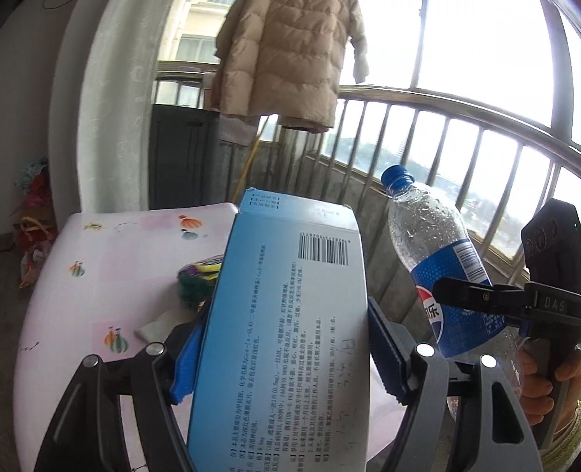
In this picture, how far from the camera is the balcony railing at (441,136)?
27.1in or so.
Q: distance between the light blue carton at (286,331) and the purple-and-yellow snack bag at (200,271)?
They're about 11.9in apart.
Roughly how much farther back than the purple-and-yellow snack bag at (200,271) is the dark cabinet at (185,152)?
The dark cabinet at (185,152) is 23.1in farther back.
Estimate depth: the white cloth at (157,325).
The white cloth at (157,325) sits about 12.1in away.
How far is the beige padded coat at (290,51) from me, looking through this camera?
Depth: 28.0in.
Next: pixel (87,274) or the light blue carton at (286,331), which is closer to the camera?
The light blue carton at (286,331).
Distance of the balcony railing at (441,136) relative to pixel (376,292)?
That's roughly 31.6in.
